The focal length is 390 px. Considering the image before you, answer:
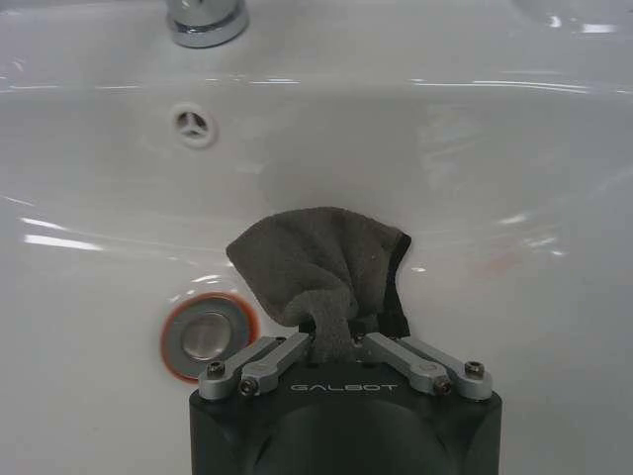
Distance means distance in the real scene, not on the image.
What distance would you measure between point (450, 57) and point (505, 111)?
39 mm

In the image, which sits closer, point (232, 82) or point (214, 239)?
point (232, 82)

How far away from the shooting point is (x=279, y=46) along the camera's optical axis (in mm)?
205

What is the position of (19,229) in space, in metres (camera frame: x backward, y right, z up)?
(-0.286, -0.219, 0.008)

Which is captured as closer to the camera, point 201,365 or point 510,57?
point 510,57

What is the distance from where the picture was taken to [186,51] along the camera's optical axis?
21.1 cm

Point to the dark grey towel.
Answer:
(319, 264)

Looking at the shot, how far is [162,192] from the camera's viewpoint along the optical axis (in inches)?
9.45

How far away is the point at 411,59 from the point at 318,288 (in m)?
0.123

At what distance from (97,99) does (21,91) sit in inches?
1.93

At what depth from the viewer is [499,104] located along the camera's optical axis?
191mm

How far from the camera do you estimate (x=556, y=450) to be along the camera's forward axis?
19.3cm

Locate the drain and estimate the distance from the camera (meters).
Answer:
[205, 336], 0.243 meters

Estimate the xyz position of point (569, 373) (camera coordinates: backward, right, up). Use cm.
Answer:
(-20.9, 14.2, -7.3)

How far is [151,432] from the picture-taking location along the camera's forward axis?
0.722ft

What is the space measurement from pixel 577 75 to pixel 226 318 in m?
0.231

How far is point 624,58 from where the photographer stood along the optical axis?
0.565 ft

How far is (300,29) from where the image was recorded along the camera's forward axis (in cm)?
21.1
